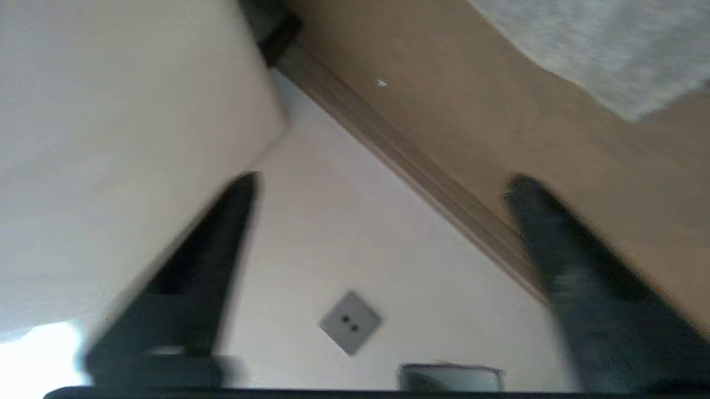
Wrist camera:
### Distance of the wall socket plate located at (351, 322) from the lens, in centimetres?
67.8 cm

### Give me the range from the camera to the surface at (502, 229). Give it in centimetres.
69.4 cm

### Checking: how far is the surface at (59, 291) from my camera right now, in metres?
0.528 m

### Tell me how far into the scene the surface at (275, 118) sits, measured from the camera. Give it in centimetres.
65.7 cm

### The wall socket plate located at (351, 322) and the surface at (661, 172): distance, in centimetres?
52.1 cm

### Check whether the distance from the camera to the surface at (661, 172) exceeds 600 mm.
no

